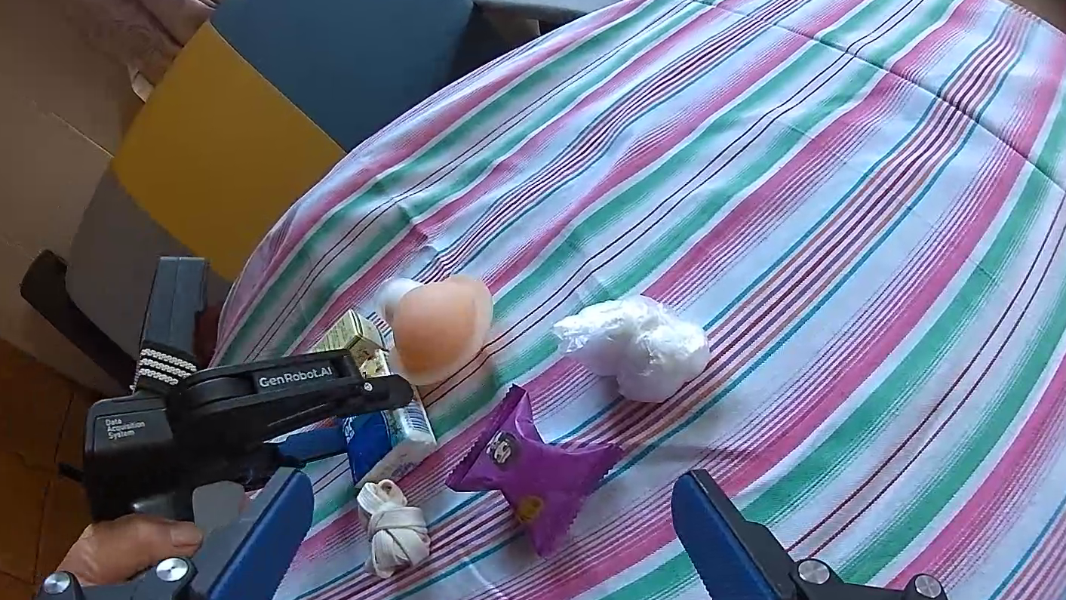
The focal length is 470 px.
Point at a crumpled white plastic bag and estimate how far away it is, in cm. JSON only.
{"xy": [635, 351], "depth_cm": 18.2}
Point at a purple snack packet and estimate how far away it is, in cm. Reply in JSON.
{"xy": [539, 475], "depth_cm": 18.2}
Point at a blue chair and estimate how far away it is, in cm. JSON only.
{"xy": [351, 7], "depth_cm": 65.6}
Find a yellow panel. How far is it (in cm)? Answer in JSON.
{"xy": [208, 143], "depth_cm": 72.0}
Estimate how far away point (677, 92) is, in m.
0.274
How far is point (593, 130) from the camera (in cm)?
30.4
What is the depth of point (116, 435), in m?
0.124
